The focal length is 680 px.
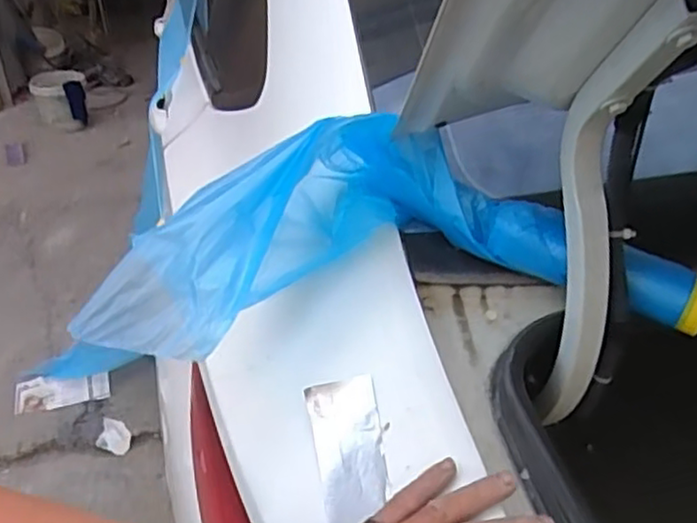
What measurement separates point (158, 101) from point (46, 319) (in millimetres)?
1268

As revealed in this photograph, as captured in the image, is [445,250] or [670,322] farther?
[445,250]

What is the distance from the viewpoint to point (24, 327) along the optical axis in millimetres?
2226

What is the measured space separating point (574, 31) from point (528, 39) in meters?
0.03

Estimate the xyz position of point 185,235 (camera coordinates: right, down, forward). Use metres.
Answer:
(-0.118, -0.019, 0.492)

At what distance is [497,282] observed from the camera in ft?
1.87

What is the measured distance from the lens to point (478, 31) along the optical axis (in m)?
0.42

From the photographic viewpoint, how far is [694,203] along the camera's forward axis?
0.64 metres

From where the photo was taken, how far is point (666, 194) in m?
0.65

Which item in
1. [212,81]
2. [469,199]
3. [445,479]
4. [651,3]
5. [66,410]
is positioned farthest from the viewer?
[66,410]

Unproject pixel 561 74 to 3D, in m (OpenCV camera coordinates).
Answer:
(0.139, -0.122, 0.442)

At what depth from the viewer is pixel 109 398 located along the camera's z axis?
1925 mm

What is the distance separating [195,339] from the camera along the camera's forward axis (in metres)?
0.47

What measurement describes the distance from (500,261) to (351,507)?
0.756 feet

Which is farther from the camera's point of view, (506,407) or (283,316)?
(283,316)

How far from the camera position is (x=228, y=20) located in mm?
1150

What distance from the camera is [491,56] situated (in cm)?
44.4

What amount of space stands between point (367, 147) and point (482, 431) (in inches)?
9.94

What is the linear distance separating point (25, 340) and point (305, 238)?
6.238 ft

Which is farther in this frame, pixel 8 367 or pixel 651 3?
pixel 8 367

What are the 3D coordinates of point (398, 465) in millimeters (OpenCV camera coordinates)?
(33, 135, 450)

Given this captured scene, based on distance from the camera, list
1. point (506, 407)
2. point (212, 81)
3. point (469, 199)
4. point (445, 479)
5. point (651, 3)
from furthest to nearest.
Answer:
point (212, 81) → point (469, 199) → point (506, 407) → point (445, 479) → point (651, 3)

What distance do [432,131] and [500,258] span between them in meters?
0.12
